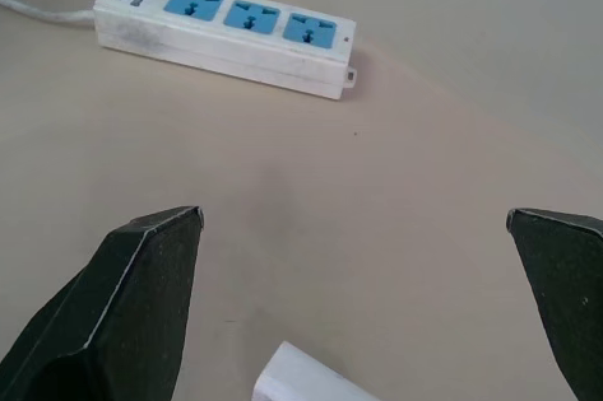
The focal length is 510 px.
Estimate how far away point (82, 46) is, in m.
0.33
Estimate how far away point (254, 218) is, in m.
0.28
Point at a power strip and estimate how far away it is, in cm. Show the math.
Pixel: (153, 15)
Endpoints: (96, 2), (348, 60)
Apparent size = √((348 - 96)² + (60 - 2)²) = 259 px
Actual size ≈ 16.1 cm
Depth = focal length × actual size / apparent size = 510 × 16.1 / 259 = 31.7 cm
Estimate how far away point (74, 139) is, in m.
0.29
